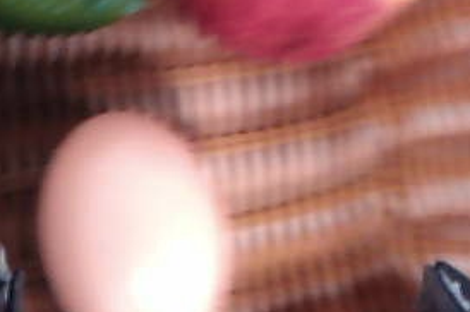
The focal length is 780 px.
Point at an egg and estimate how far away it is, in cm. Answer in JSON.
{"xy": [132, 227], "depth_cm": 17.5}
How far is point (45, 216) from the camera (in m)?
0.184
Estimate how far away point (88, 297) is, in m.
0.176
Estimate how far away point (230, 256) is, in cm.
21.9
